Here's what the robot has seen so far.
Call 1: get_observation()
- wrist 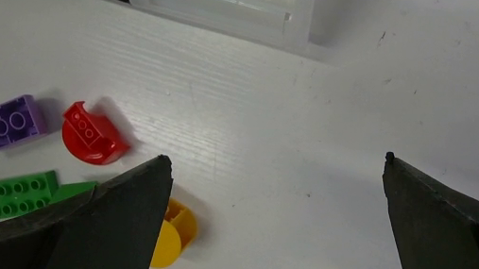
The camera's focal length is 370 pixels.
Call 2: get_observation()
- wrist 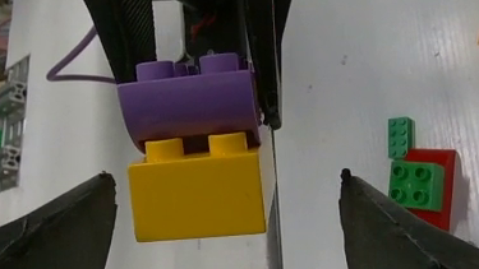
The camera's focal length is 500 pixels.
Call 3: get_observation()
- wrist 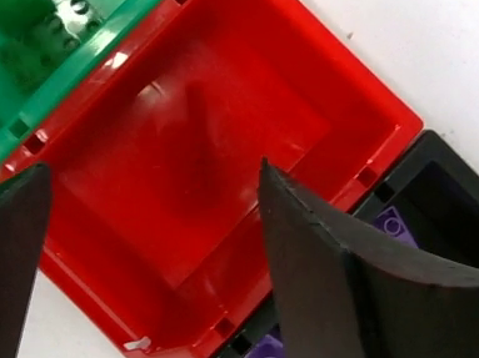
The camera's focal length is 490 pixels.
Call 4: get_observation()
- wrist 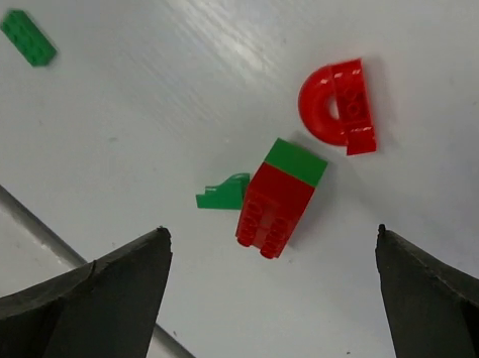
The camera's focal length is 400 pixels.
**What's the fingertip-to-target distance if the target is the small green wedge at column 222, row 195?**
About 10.5cm.

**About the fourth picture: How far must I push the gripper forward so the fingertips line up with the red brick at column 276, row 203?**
4.4cm along the approach axis.

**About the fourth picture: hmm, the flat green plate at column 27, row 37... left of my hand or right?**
Left!

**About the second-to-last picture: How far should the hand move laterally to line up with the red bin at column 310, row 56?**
It's 6.9cm right.

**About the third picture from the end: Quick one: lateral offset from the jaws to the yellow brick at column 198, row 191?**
Something like 0.5cm left.

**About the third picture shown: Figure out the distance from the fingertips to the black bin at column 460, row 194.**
roughly 15.1cm

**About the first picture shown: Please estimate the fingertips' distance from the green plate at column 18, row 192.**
26.5cm, roughly.

